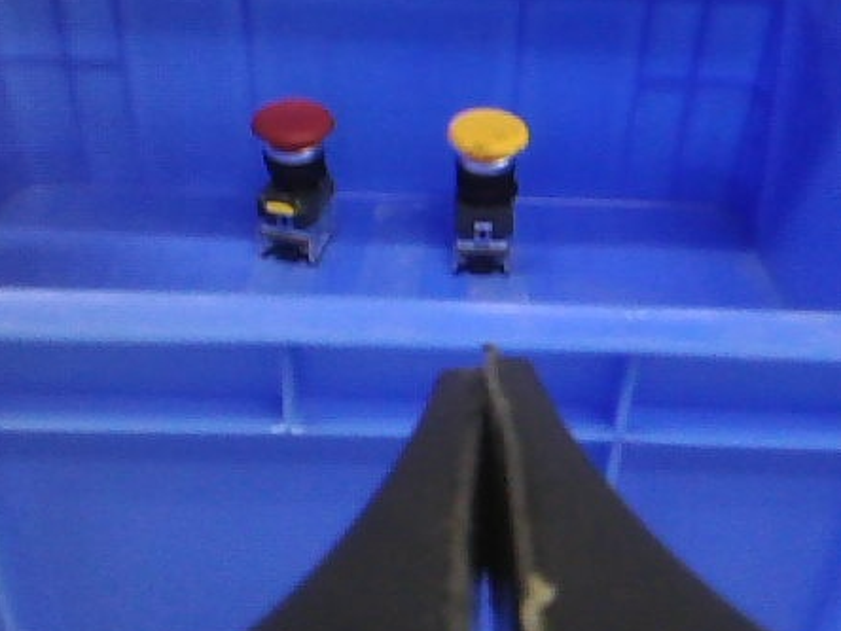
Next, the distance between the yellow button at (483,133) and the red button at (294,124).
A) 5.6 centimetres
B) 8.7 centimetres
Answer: B) 8.7 centimetres
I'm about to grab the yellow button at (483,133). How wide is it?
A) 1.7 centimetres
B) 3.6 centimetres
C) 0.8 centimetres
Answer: B) 3.6 centimetres
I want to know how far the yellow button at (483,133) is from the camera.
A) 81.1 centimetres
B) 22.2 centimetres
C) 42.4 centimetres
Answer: C) 42.4 centimetres
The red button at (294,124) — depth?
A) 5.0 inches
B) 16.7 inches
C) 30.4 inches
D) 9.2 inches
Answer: B) 16.7 inches
